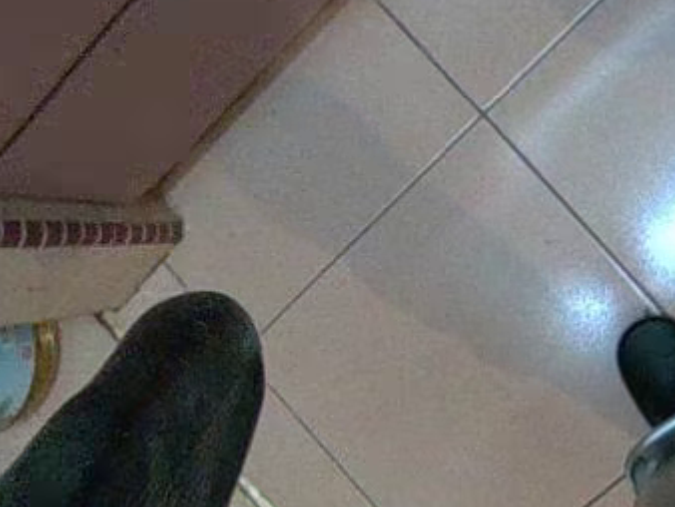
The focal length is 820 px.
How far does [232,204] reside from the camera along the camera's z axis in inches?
27.64

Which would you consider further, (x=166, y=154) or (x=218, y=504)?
(x=166, y=154)

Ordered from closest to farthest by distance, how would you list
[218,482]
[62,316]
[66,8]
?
[218,482] < [66,8] < [62,316]

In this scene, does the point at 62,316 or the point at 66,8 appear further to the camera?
the point at 62,316

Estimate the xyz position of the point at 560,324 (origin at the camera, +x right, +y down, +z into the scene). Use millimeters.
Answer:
(177, 56, 616)

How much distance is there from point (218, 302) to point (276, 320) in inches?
23.33

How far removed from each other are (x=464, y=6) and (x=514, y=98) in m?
0.082

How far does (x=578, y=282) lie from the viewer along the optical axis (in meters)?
0.609

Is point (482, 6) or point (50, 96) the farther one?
point (482, 6)

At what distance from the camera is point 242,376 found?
9.5 centimetres

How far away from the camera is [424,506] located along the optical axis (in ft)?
2.152

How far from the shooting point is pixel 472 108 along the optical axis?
24.92 inches

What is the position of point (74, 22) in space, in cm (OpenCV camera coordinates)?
(-13.2, -11.7, 44.1)

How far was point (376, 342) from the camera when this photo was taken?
26.13 inches

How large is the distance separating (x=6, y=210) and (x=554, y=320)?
0.391 m

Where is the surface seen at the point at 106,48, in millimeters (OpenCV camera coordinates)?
(-127, -114, 481)

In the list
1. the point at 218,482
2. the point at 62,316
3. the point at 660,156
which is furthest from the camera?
the point at 62,316

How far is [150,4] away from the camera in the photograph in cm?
47.4

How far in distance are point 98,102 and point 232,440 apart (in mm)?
462

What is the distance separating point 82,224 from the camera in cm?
59.4

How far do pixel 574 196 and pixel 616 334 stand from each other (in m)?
0.113

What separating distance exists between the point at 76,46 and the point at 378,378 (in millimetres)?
342

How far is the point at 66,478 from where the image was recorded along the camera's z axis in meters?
0.066
